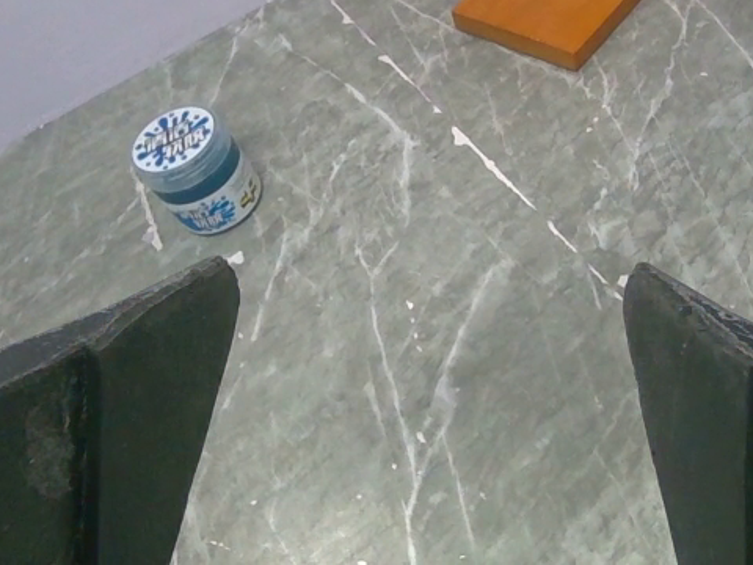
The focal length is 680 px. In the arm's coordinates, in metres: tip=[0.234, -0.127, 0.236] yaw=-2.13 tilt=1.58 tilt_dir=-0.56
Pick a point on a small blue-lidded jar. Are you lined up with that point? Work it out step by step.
Small blue-lidded jar: at (192, 165)
Going straight down, the gripper lands at: (540, 529)
Gap right in the image ~ -0.203 m
Gap up in the image ~ 0.207 m
Image right, in the arm's axes = (cos(yaw), sin(yaw)) = (cos(-2.13), sin(-2.13)) = (-0.531, -0.848)
Image up, in the arm's axes = (-sin(yaw), cos(yaw)) = (0.848, -0.531)
Move = gap right * image right + gap up * image up = -0.203 * (-0.531, -0.848) + 0.207 * (0.848, -0.531) = (0.283, 0.062) m
Goal = tip + move = (0.234, -0.127) + (0.283, 0.062) = (0.517, -0.065) m
Distance to move = sqrt(0.283**2 + 0.062**2) = 0.290 m
Lined up (within 0.02 m)? 0.290 >= 0.02, so no
